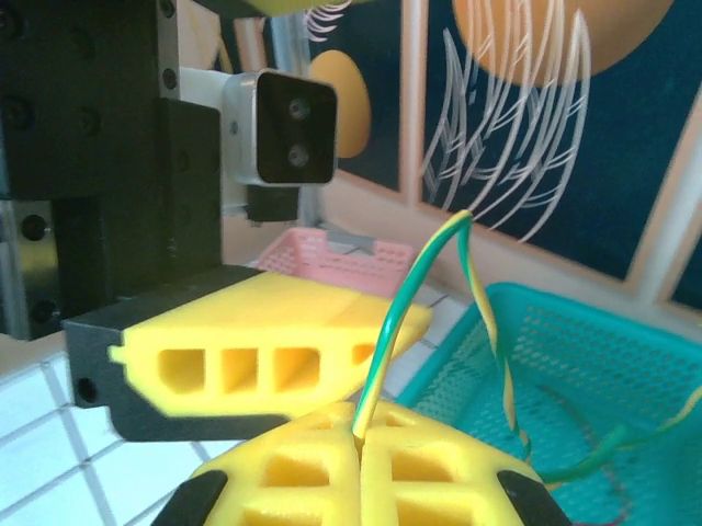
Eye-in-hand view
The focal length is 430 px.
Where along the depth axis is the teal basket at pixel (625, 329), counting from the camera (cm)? 44.5 cm
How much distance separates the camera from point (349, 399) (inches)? 3.7 in
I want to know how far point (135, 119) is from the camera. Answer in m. 0.110 m
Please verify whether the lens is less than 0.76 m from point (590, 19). yes
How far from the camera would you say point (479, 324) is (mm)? 486 mm
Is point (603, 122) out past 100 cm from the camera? no
